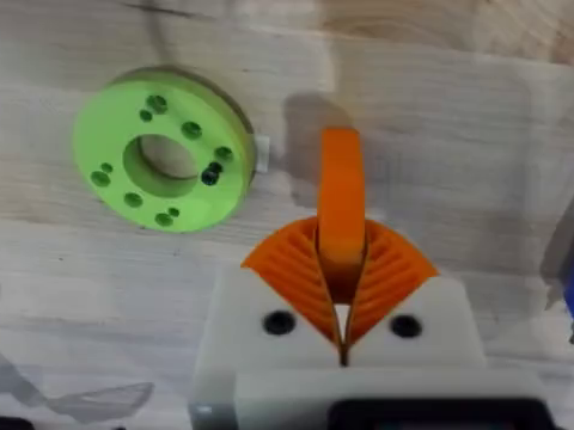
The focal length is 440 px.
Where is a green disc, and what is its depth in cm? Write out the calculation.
Position in the image: (154, 103)
Endpoints: (95, 96), (236, 208)
Size in pixels = √((236 − 95)² + (208 − 96)²) = 180 px
Actual size ≈ 8.5 cm
Distance from the camera = focal length × actual size ÷ size in pixels = 440 × 8.5 ÷ 180 = 20.8 cm
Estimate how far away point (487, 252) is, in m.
0.28
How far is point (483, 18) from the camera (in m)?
0.20
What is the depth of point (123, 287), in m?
0.30
